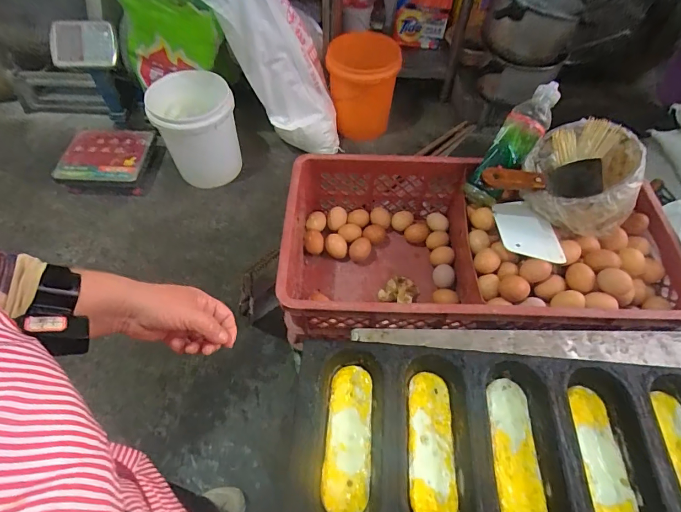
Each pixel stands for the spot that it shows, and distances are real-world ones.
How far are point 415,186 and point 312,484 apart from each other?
1.914 feet

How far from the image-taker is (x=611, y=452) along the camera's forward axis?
1.522ft

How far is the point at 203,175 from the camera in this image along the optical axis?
1727 mm

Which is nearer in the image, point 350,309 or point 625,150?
point 350,309

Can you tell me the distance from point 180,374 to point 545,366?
1136mm

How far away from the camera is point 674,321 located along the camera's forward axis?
59.5 centimetres

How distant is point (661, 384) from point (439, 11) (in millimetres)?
2305

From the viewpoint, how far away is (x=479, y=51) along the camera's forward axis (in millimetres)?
2016

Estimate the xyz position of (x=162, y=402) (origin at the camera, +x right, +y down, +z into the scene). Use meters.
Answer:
(-0.539, 0.443, 1.214)

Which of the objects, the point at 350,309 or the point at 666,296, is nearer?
the point at 350,309

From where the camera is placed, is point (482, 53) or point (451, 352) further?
point (482, 53)

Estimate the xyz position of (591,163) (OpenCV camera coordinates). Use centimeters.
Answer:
(42.9, -15.9, 68.4)

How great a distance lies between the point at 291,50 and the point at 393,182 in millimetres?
885

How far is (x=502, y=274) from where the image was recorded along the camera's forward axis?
0.676 meters

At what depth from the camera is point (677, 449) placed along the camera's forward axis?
1.543 ft

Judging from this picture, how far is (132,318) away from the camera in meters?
0.403

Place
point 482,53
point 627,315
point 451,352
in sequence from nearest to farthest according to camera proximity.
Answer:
point 451,352 < point 627,315 < point 482,53

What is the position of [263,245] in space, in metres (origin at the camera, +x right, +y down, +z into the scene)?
(-0.299, -0.041, 1.546)

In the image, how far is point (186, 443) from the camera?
3.753ft

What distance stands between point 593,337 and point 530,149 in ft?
1.155

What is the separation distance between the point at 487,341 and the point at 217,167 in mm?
1427

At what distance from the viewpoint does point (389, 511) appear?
402 millimetres

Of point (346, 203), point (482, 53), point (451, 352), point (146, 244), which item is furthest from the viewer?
point (482, 53)
